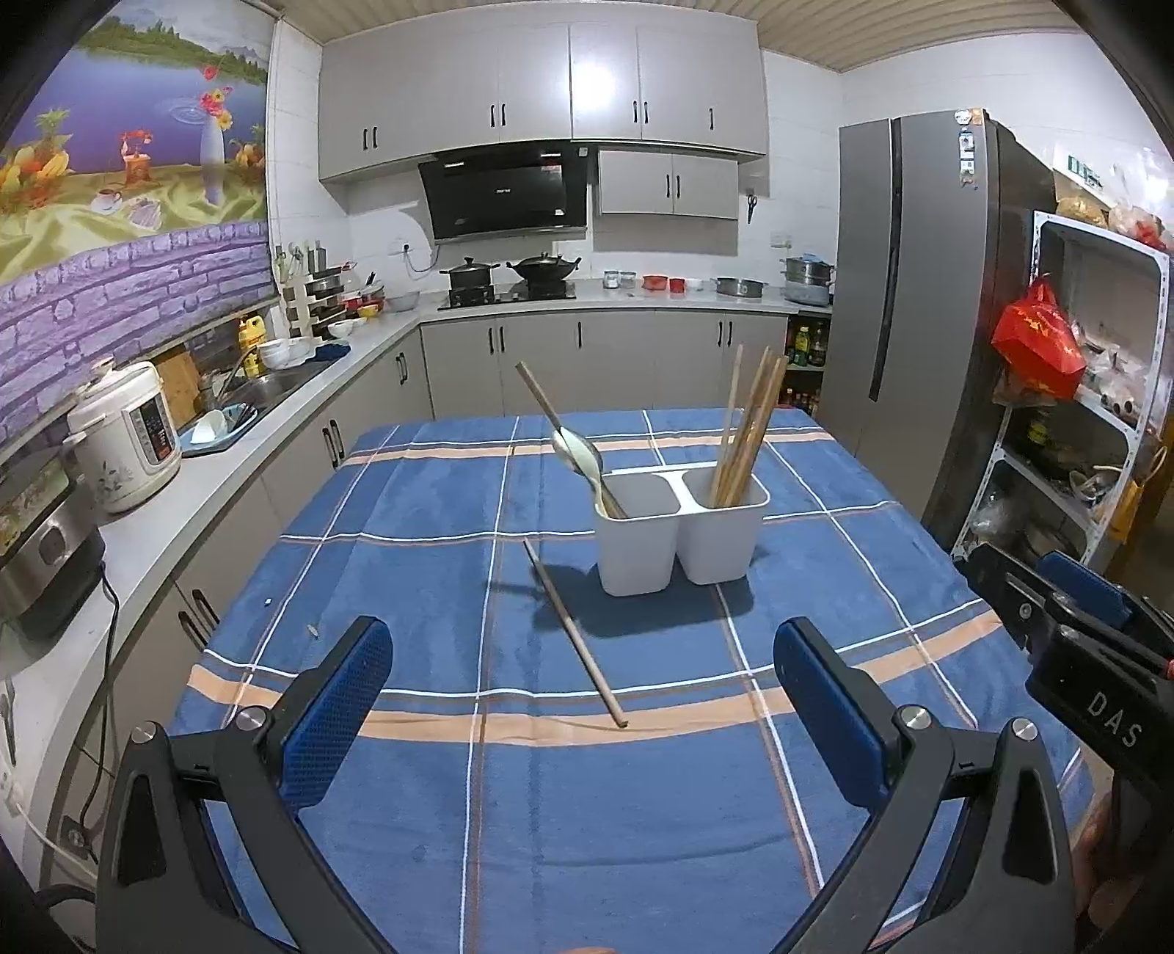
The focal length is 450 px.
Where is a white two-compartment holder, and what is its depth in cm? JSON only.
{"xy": [666, 525], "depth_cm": 36.0}
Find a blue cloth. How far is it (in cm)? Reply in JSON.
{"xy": [491, 816], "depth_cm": 23.1}
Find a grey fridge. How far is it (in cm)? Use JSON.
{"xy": [910, 269], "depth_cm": 120.0}
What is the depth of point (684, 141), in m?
1.795
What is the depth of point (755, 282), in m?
2.411
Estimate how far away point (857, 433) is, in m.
1.730
